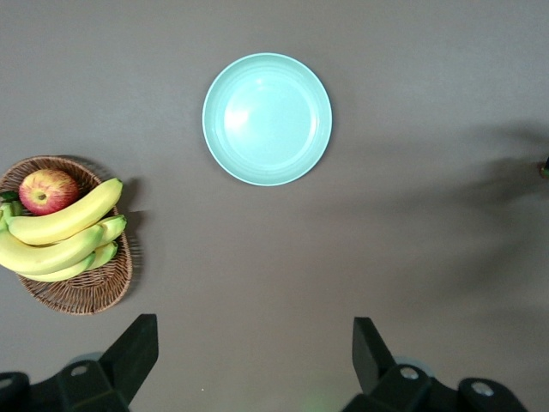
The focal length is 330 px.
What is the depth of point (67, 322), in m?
0.62
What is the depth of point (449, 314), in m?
0.61
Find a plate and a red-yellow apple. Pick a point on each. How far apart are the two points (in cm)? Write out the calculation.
Plate: pixel (268, 109), depth ≈ 52.4 cm
Red-yellow apple: pixel (48, 190), depth ≈ 49.1 cm
Offset in the image plane ≈ 35.1 cm
Depth offset = 52.4 - 49.1 = 3.3 cm
Straight-line distance = √(offset in the image plane² + depth offset²) = √(35.1² + 3.3²) = 35.3 cm
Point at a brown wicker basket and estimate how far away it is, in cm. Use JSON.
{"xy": [88, 293], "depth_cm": 59.0}
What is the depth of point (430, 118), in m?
0.53
